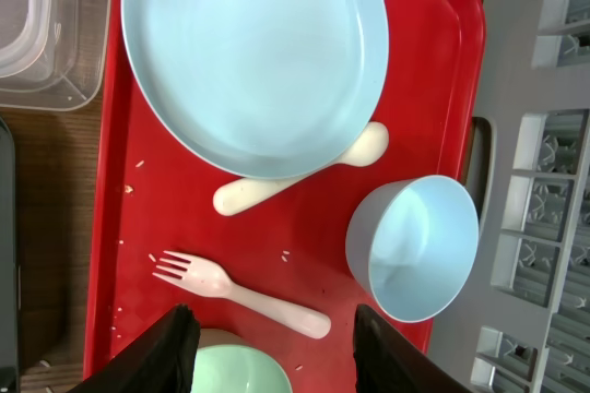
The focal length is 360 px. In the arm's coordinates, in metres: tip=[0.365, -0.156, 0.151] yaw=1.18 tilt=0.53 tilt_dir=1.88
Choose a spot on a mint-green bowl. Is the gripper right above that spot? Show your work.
Mint-green bowl: at (235, 369)
Spot straight below the gripper: (178, 219)
Error right in the image ≈ 0.036 m
Error up in the image ≈ -0.113 m
Image right, in the arm's axes = (cos(yaw), sin(yaw)) = (cos(1.18), sin(1.18)) = (0.381, 0.925)
Image up, in the arm's axes = (-sin(yaw), cos(yaw)) = (-0.925, 0.381)
Move = error right × image right + error up × image up = 0.036 × (0.381, 0.925) + (-0.113) × (-0.925, 0.381) = (0.118, -0.010) m
New position = tip + move = (0.365, -0.156) + (0.118, -0.010) = (0.483, -0.166) m
Distance to move = √(0.118² + (-0.010)²) = 0.118 m
Lined up (within 0.02 m)? 0.118 ≥ 0.02, so no
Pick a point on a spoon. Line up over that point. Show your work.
Spoon: at (247, 191)
Spot straight below the gripper: (178, 219)
Error right in the image ≈ 0.047 m
Error up in the image ≈ 0.018 m
Image right, in the arm's axes = (cos(yaw), sin(yaw)) = (cos(1.18), sin(1.18)) = (0.381, 0.925)
Image up, in the arm's axes = (-sin(yaw), cos(yaw)) = (-0.925, 0.381)
Move = error right × image right + error up × image up = 0.047 × (0.381, 0.925) + 0.018 × (-0.925, 0.381) = (0.001, 0.050) m
New position = tip + move = (0.365, -0.156) + (0.001, 0.050) = (0.366, -0.106) m
Distance to move = √(0.001² + 0.050²) = 0.050 m
Lined up before moving (within 0.02 m)? 0.050 ≥ 0.02, so no
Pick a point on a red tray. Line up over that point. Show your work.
Red tray: at (162, 217)
Spot straight below the gripper: (178, 219)
Error right in the image ≈ -0.011 m
Error up in the image ≈ 0.002 m
Image right, in the arm's axes = (cos(yaw), sin(yaw)) = (cos(1.18), sin(1.18)) = (0.381, 0.925)
Image up, in the arm's axes = (-sin(yaw), cos(yaw)) = (-0.925, 0.381)
Move = error right × image right + error up × image up = -0.011 × (0.381, 0.925) + 0.002 × (-0.925, 0.381) = (-0.006, -0.009) m
New position = tip + move = (0.365, -0.156) + (-0.006, -0.009) = (0.359, -0.165) m
Distance to move = √((-0.006)² + (-0.009)²) = 0.011 m
Lined up before moving (within 0.02 m)? 0.011 < 0.02, so yes
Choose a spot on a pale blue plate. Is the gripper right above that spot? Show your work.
Pale blue plate: at (261, 70)
Spot straight below the gripper: (178, 219)
Error right in the image ≈ 0.057 m
Error up in the image ≈ 0.103 m
Image right, in the arm's axes = (cos(yaw), sin(yaw)) = (cos(1.18), sin(1.18)) = (0.381, 0.925)
Image up, in the arm's axes = (-sin(yaw), cos(yaw)) = (-0.925, 0.381)
Move = error right × image right + error up × image up = 0.057 × (0.381, 0.925) + 0.103 × (-0.925, 0.381) = (-0.074, 0.092) m
New position = tip + move = (0.365, -0.156) + (-0.074, 0.092) = (0.291, -0.064) m
Distance to move = √((-0.074)² + 0.092²) = 0.118 m
Lined up (within 0.02 m)? 0.118 ≥ 0.02, so no
